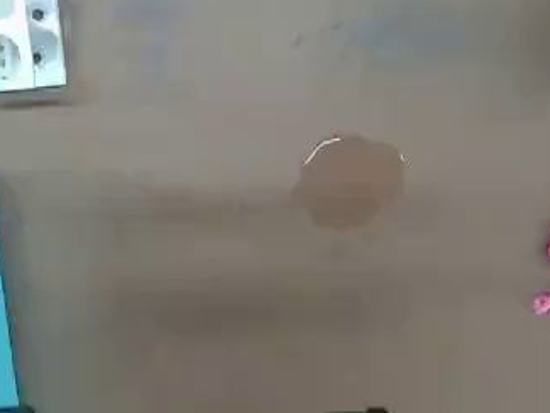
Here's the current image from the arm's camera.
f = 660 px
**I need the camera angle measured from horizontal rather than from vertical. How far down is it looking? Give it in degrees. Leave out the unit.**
79

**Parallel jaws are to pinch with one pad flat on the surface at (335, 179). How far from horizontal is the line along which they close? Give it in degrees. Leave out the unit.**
90

